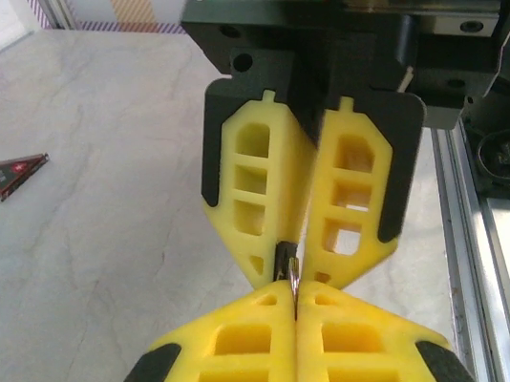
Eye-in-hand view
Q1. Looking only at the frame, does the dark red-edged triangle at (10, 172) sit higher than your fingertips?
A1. yes

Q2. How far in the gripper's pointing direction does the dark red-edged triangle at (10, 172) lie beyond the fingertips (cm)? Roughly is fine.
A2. roughly 29 cm

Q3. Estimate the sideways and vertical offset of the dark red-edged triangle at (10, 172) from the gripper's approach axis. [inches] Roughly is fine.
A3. 12 in to the left, then 4 in down

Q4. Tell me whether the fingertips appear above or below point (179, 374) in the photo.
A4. above

